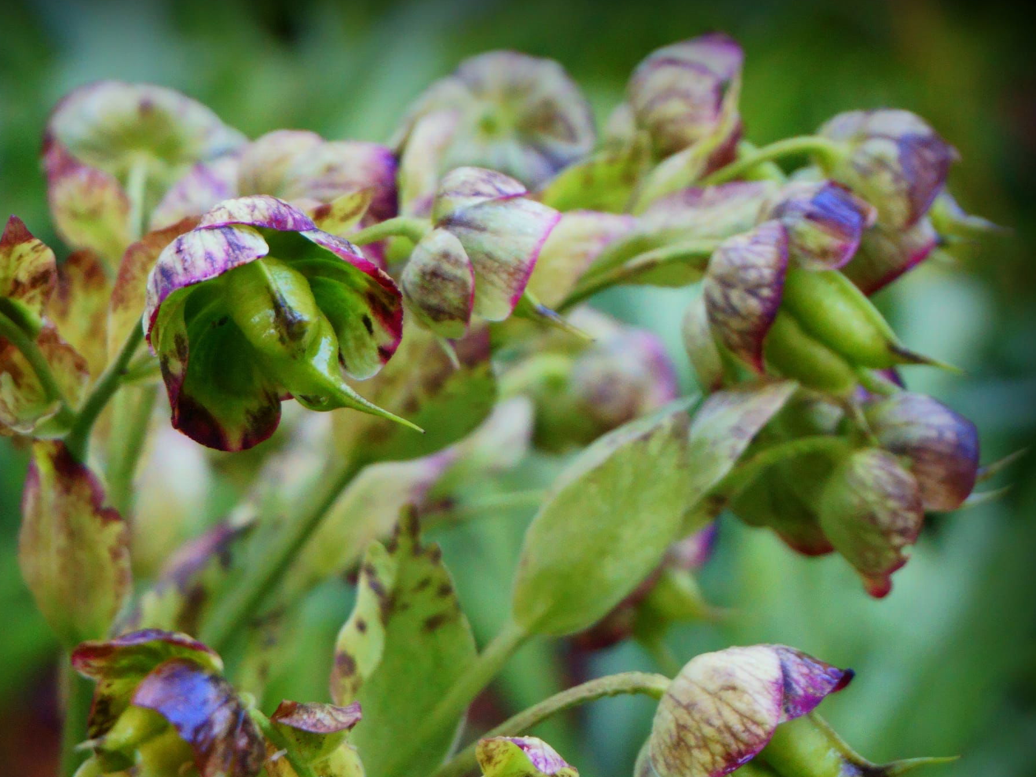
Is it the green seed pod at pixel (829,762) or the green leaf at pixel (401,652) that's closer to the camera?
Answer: the green seed pod
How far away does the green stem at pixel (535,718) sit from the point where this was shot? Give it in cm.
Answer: 15.9 cm
